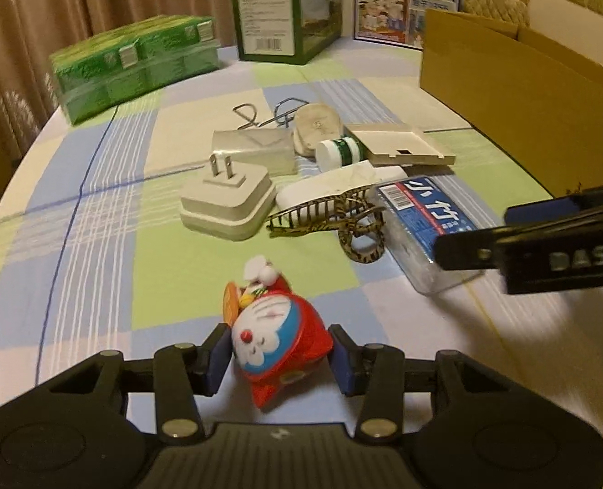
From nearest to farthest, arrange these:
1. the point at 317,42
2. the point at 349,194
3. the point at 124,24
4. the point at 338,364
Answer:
the point at 338,364
the point at 349,194
the point at 317,42
the point at 124,24

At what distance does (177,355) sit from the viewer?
3.70 inches

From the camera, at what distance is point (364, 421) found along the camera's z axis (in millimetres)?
64

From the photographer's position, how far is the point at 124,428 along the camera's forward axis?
0.054m

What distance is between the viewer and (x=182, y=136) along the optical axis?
0.358m

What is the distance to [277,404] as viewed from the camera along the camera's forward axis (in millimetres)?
160

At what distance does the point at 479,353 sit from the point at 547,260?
101mm

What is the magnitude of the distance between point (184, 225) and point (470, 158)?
0.294 meters

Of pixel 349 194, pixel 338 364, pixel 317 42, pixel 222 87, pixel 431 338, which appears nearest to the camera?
pixel 338 364

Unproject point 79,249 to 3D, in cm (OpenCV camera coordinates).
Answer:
(-18.4, 0.3, 23.9)

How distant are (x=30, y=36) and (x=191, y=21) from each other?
1.207 meters

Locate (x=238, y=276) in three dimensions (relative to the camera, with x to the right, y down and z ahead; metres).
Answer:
(-0.041, 0.021, 0.220)

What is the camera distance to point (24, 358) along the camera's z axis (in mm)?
165

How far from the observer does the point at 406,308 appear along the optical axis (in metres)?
0.202

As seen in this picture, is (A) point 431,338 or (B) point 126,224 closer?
(A) point 431,338

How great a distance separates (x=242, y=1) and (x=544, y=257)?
575mm

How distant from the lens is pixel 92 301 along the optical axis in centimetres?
20.3

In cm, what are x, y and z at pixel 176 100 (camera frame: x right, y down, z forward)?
(-17.5, -20.7, 43.0)

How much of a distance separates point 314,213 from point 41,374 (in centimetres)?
22.3

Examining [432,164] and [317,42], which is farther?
[317,42]

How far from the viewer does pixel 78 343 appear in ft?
0.587

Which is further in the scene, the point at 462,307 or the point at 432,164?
the point at 432,164

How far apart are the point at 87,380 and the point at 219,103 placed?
410 millimetres
